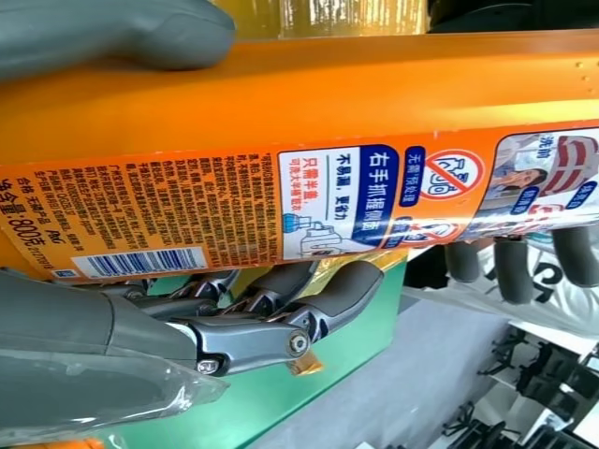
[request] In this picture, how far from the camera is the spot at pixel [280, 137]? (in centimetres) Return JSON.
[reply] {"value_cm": 9.4}
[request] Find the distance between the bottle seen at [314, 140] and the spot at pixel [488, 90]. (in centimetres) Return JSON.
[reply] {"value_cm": 4.4}
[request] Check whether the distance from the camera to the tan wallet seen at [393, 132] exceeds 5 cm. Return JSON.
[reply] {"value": null}
